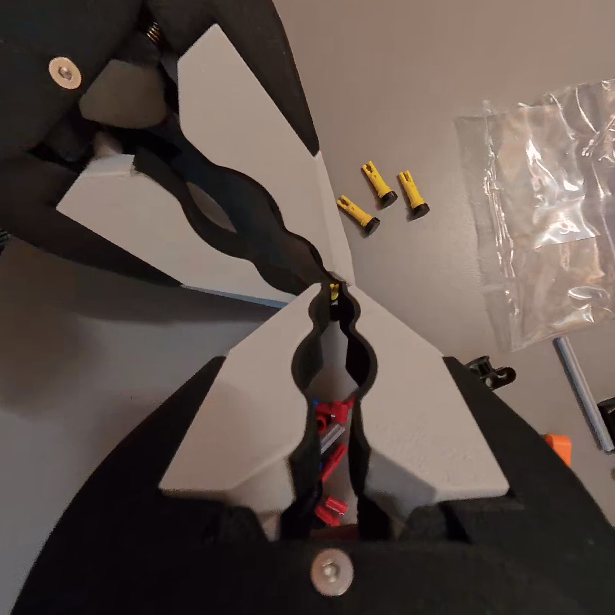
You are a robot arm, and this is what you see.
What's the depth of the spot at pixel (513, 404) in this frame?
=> ~16.0 cm
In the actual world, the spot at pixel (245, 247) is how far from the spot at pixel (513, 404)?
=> ~13.9 cm
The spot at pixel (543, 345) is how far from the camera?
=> ~16.0 cm
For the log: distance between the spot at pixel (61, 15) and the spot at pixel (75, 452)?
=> ~17.3 cm
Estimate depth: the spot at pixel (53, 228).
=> ~11.0 cm
